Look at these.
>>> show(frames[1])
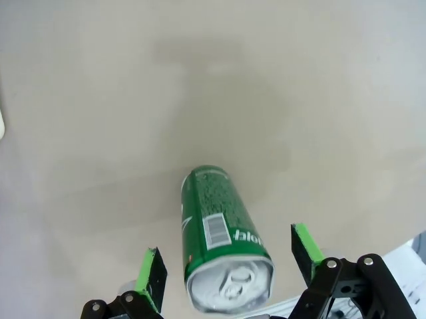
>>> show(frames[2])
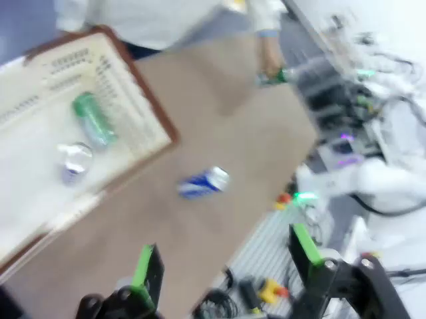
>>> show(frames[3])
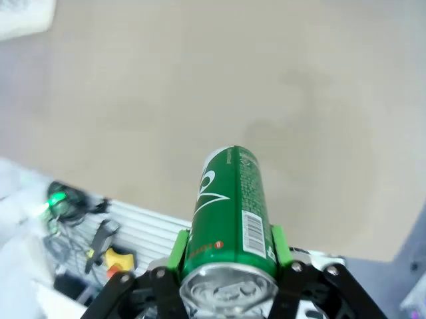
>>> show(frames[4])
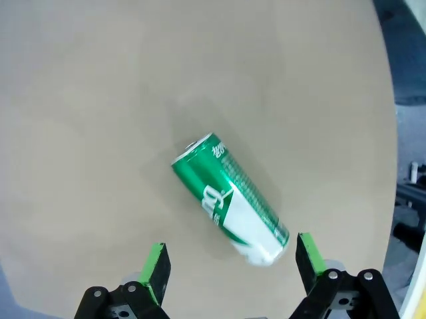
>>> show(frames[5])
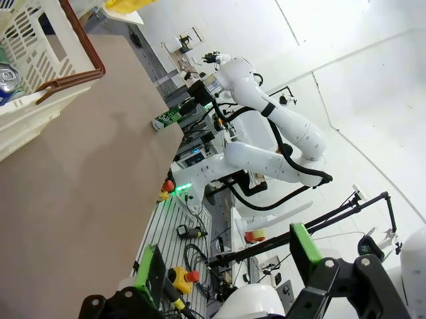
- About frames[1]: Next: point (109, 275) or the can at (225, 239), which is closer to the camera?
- The nearer one is the can at (225, 239).
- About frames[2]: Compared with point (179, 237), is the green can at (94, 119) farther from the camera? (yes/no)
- No
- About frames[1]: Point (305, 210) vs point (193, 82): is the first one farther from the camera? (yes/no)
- Yes
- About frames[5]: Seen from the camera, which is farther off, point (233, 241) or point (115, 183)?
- Point (233, 241) is the farther one.
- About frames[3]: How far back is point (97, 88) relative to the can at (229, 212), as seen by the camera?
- Roughly 29.3 centimeters.
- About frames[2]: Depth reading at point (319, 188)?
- It's 99.0 centimeters away.
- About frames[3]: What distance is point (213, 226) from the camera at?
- Maybe 11.1 centimeters.
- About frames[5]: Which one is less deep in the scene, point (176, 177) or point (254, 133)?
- point (176, 177)
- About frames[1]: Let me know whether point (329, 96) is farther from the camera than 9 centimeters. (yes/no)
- Yes
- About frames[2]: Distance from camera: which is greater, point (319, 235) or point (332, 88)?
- It would be point (332, 88).
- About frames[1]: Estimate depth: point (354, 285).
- About 8.5 centimeters from the camera.
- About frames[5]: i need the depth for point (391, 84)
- Approximately 345.1 centimeters.
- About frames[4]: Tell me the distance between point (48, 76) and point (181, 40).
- approx 17.4 centimeters
